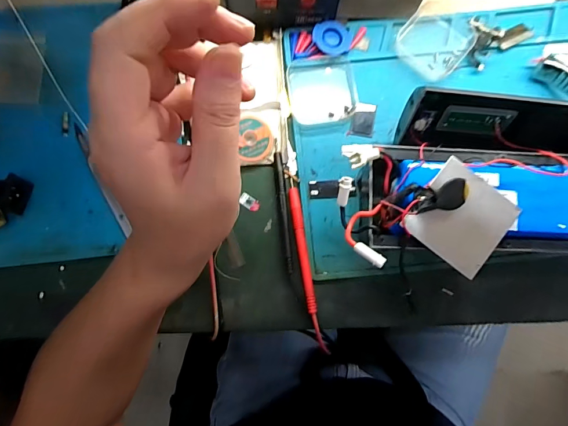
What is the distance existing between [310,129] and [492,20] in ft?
0.690

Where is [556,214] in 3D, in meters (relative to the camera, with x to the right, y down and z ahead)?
(0.206, 0.001, 0.266)

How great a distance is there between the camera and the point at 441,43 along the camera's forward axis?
344 millimetres

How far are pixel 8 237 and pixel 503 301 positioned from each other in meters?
0.453

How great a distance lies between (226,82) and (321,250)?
201mm

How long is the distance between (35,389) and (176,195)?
23.0cm

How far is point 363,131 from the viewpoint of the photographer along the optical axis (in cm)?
33.4

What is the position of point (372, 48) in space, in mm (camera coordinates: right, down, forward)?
(87, -161, 344)

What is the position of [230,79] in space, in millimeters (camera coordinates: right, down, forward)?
(-23, -58, 152)

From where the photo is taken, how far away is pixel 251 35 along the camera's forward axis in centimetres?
15.9

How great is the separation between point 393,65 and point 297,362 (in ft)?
1.450

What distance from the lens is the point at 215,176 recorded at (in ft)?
0.529

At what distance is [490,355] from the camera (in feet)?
1.958

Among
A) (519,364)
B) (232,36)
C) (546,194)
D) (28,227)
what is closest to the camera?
(232,36)

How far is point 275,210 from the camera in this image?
32.8 centimetres

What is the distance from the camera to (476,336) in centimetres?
59.3

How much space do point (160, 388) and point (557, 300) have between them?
103.4cm

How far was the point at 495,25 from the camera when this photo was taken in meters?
0.344

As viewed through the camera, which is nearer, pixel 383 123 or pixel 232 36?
pixel 232 36

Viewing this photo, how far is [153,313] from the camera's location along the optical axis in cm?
22.6

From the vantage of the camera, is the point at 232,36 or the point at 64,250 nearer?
the point at 232,36

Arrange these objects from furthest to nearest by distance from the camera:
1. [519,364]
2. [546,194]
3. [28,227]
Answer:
[519,364]
[28,227]
[546,194]
